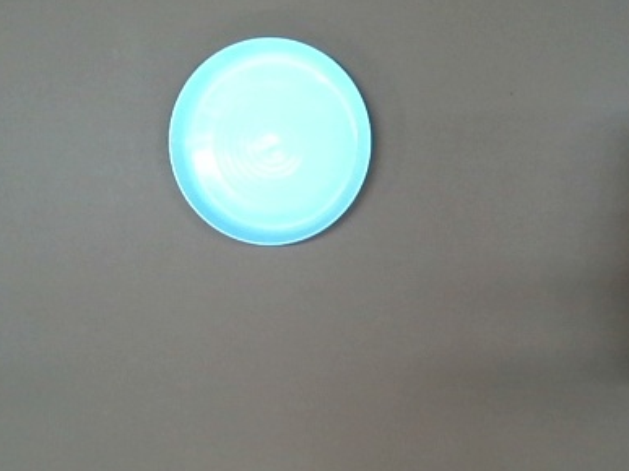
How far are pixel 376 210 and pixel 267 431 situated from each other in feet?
0.79

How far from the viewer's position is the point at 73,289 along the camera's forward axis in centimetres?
62.4

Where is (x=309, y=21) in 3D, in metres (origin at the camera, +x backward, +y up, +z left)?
(-0.591, 0.193, 0.004)

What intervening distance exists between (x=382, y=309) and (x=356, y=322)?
0.03m

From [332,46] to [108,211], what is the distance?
0.863 ft

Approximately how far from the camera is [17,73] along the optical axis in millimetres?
621

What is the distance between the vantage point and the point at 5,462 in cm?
63.9

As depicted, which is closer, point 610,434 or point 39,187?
point 610,434

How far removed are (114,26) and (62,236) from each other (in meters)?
0.20

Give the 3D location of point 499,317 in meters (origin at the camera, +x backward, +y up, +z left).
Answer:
(-0.582, -0.078, -0.175)

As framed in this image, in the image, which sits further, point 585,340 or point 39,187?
point 39,187

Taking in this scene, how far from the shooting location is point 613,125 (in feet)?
1.85

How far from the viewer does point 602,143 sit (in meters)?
0.57

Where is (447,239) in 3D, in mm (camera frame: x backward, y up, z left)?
(-584, -4, -125)

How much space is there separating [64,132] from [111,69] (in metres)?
0.07

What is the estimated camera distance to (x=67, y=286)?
0.62 metres

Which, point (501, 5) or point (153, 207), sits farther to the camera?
point (153, 207)

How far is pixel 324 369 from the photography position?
1.972ft

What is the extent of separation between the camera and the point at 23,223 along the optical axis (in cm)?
62.7

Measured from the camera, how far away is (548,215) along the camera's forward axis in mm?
573

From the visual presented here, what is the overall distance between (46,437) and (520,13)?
612mm
